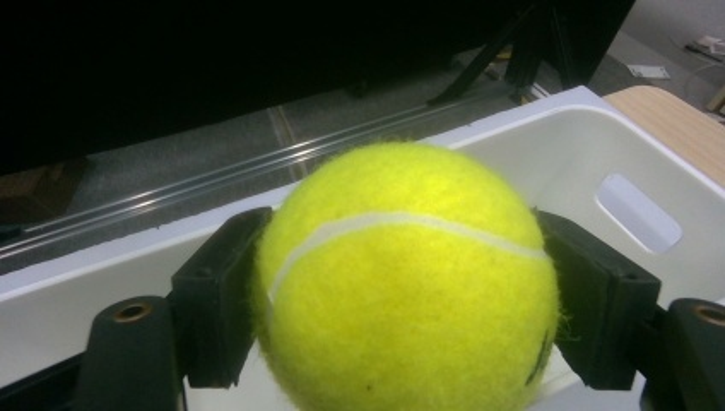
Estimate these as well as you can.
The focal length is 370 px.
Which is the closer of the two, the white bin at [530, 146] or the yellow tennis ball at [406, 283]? The yellow tennis ball.
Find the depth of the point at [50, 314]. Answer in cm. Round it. 13 centimetres.
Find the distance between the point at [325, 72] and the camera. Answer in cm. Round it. 111 centimetres.
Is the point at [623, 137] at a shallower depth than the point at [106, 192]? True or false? True.
